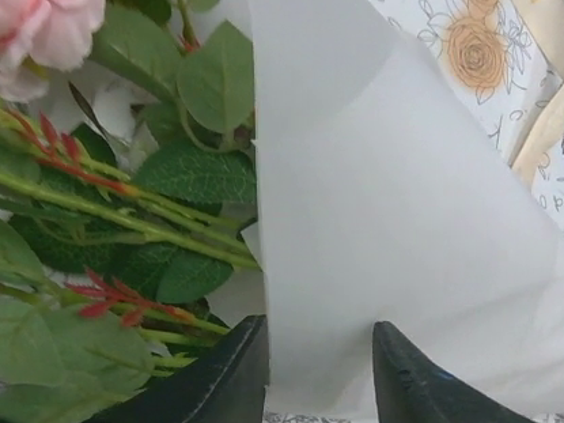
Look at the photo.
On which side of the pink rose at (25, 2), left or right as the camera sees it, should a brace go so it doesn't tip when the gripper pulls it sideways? right
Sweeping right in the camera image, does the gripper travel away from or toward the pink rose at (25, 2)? away from
